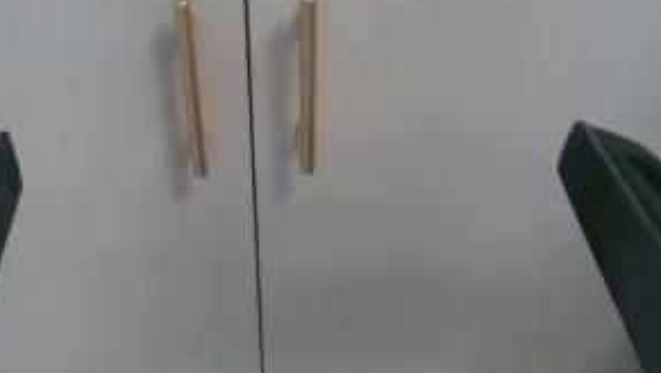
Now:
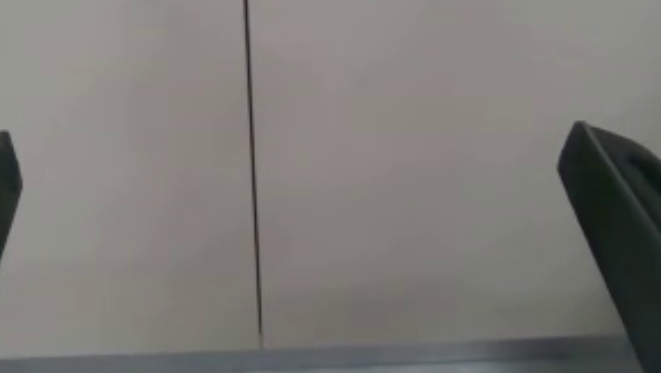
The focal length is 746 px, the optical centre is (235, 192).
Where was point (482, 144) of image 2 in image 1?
[450, 300]
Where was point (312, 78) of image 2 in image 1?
[309, 258]
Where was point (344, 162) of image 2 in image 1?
[335, 313]
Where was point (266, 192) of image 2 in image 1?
[271, 334]
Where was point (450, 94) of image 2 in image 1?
[422, 267]
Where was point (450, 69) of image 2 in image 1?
[422, 251]
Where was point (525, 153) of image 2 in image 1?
[486, 306]
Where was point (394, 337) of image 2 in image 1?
out of view
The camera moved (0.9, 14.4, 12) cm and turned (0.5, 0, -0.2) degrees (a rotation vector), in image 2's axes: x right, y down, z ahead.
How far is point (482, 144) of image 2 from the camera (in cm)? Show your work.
In image 1: (450, 300)
Lens distortion: small
With the camera's turn undone = (450, 300) rotated by (-0.5, 0, 0.2) degrees = (450, 307)
Disparity in y = 307 - 144 = 163 px
Pixels from centre = 307 - 192 = 115 px
Depth = (focal length × move down - pixels from centre × move ahead) / disparity = (746 × 14.4 - 115 × 12) / 163 = (10742.4 - 1380) / 163 = 9362.4 / 163 = 57.4 cm
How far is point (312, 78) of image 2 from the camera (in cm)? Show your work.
In image 1: (309, 258)
Lens distortion: small
With the camera's turn undone = (309, 258) rotated by (-0.5, 0, 0.2) degrees = (309, 265)
Disparity in y = 265 - 78 = 187 px
Pixels from centre = 265 - 192 = 73 px
Depth = (focal length × move down - pixels from centre × move ahead) / disparity = (746 × 14.4 - 73 × 12) / 187 = (10742.4 - 876) / 187 = 9866.4 / 187 = 52.8 cm
